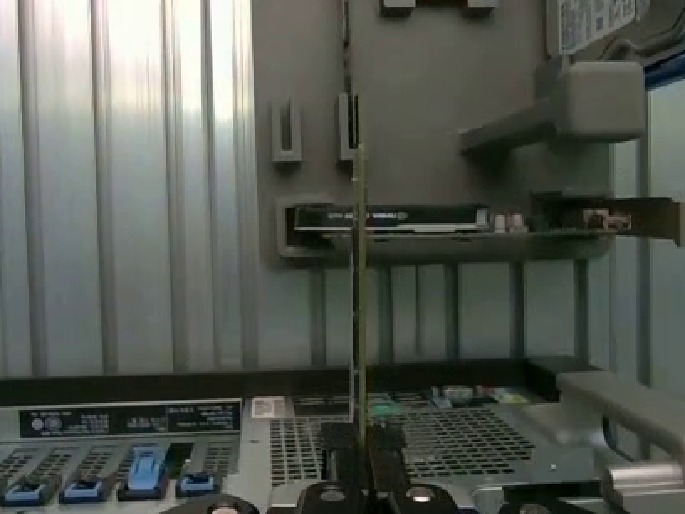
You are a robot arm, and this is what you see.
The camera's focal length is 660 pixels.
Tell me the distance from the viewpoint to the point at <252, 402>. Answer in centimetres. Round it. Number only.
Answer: 36
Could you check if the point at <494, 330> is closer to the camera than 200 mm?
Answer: no
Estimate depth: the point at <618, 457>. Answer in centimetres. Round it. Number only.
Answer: 27
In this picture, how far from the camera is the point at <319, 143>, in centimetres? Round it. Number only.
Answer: 37
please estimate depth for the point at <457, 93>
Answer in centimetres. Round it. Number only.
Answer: 38
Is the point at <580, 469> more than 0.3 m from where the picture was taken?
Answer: no
